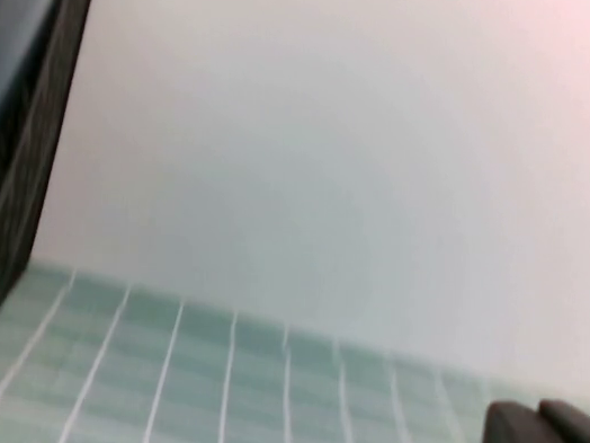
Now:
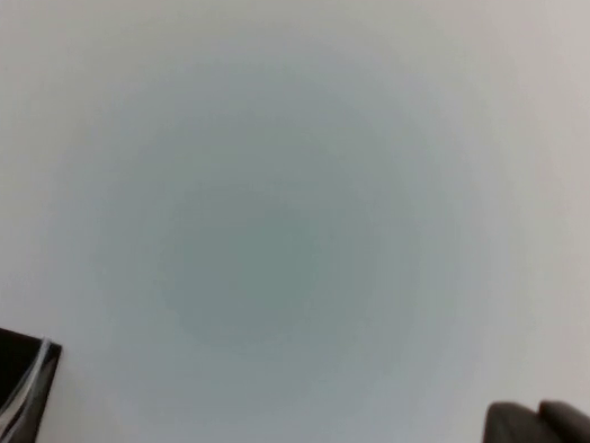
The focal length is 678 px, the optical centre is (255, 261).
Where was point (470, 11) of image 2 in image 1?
out of view
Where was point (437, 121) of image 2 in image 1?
out of view
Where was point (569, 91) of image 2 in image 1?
out of view
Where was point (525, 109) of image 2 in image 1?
out of view
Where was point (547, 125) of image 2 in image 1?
out of view
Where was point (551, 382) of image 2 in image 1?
out of view
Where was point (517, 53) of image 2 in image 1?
out of view
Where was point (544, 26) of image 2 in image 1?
out of view
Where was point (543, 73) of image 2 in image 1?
out of view
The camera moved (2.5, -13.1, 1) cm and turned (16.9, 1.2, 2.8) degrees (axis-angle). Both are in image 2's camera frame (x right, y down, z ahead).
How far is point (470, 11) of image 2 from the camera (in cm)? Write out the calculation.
In image 1: out of view, so can't triangulate
Depth by eye ≈ 41.9 cm
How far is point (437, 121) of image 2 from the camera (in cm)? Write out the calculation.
In image 1: out of view, so can't triangulate
Depth by eye ≈ 42.4 cm
